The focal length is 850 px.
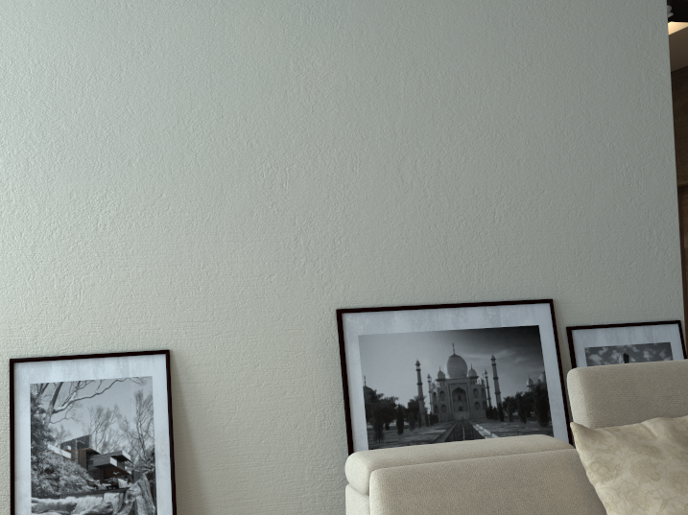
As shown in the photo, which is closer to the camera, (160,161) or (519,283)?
(160,161)

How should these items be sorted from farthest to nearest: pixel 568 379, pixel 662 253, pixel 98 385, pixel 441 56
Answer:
pixel 662 253, pixel 441 56, pixel 98 385, pixel 568 379

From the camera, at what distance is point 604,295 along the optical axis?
15.1ft

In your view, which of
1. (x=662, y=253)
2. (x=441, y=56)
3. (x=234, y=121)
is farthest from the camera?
(x=662, y=253)

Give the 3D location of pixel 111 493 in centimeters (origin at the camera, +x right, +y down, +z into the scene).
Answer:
(-102, 104, 375)

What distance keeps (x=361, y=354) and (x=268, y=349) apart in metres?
0.46

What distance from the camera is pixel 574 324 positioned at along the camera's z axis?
14.9ft

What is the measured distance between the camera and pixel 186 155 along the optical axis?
4016 mm

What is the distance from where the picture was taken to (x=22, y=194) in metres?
3.81

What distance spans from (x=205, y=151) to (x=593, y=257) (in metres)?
2.14

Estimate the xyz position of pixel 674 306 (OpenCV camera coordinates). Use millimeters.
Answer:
(1822, 270, 4732)

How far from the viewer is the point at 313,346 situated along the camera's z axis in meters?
4.15

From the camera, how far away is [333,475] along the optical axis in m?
4.16

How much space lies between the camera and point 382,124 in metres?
4.30

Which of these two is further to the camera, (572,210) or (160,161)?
(572,210)

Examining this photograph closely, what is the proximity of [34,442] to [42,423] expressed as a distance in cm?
9

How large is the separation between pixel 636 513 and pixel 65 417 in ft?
7.97

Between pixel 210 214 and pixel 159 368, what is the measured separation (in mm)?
760

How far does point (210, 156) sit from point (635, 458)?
92.5 inches

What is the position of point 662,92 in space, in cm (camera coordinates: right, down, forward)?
(178, -92, 476)

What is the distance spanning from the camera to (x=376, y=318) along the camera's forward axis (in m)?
4.22

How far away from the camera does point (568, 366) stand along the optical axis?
14.9ft

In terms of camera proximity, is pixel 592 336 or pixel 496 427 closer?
pixel 496 427
